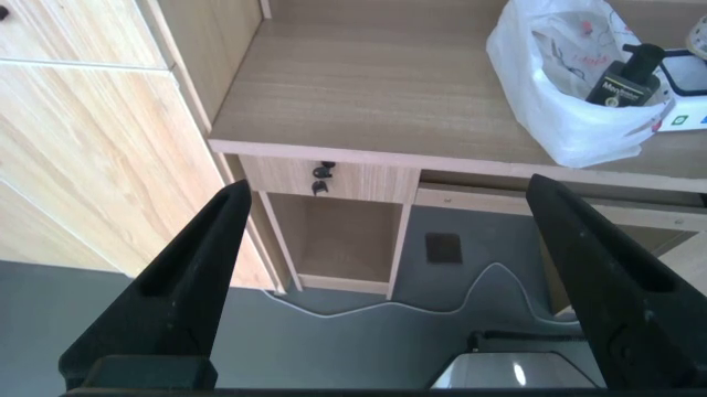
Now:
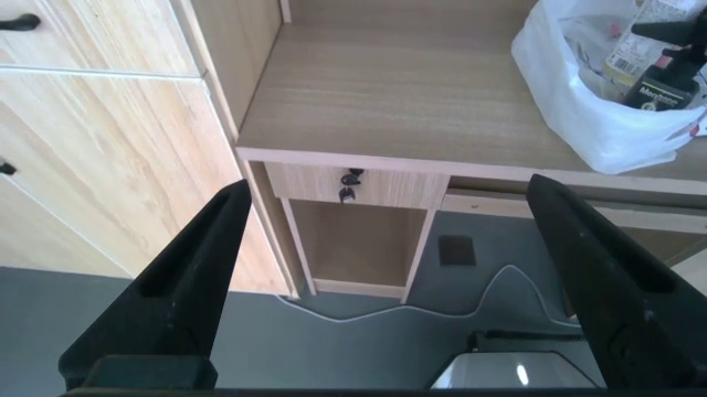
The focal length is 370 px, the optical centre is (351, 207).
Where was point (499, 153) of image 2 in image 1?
[467, 147]
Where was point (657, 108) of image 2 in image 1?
[619, 103]
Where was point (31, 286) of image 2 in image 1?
[21, 279]
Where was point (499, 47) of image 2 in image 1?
[475, 44]
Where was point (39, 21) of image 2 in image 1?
[7, 12]
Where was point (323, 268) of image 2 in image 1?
[307, 263]
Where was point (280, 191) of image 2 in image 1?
[256, 184]
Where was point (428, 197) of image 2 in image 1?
[400, 191]
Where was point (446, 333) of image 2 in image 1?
[431, 329]
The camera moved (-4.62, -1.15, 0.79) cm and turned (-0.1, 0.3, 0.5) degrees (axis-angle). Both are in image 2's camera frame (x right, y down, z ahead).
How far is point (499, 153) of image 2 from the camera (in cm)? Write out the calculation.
Match in image 1: (467, 147)
Lens distortion: small
Without the rotation = (467, 147) rotated by (0.1, -0.3, -0.5) degrees = (464, 145)
Disparity in x = 464 - 499 = -35 px
Pixels from centre = 464 - 351 = 113 px
Depth = (focal length * move right - pixels from centre * move ahead) / disparity = (370 * (-4.62) - 113 * 0.79) / (-35) = (-1709.4 - 89.27) / (-35) = -1798.67 / (-35) = 51.4 cm
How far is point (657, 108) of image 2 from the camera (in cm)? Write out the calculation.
Match in image 1: (619, 103)
Lens distortion: small
Without the rotation = (619, 103) rotated by (0.1, -0.3, -0.5) degrees = (615, 100)
Disparity in x = 615 - 657 = -42 px
Pixels from centre = 615 - 351 = 264 px
Depth = (focal length * move right - pixels from centre * move ahead) / disparity = (370 * (-4.62) - 264 * 0.79) / (-42) = (-1709.4 - 208.56) / (-42) = -1917.96 / (-42) = 45.7 cm
